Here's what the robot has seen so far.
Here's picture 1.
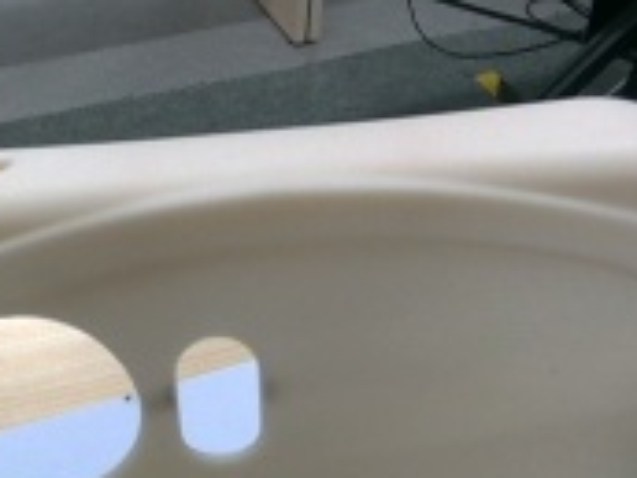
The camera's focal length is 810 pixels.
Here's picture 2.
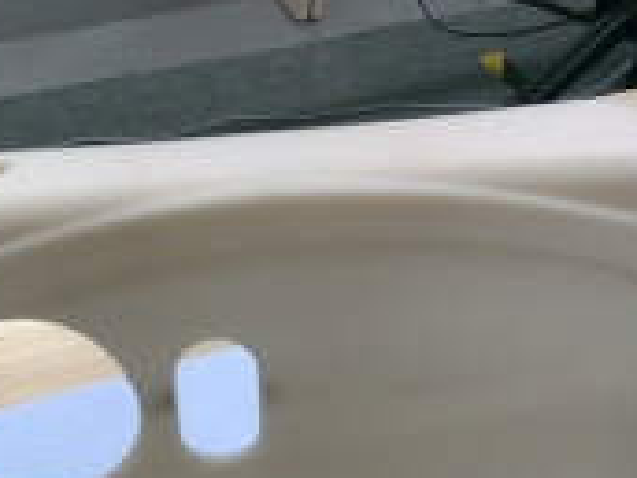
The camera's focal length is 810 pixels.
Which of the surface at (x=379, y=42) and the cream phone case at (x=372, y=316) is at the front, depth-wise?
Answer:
the cream phone case at (x=372, y=316)
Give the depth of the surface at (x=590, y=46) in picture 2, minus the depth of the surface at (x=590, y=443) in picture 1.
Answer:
131.7 centimetres
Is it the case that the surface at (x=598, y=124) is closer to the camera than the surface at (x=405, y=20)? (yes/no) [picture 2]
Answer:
yes
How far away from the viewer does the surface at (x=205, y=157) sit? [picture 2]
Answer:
6.6 centimetres
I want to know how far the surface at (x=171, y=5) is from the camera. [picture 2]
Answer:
176.2 centimetres
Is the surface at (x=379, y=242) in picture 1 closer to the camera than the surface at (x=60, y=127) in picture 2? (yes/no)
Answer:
yes
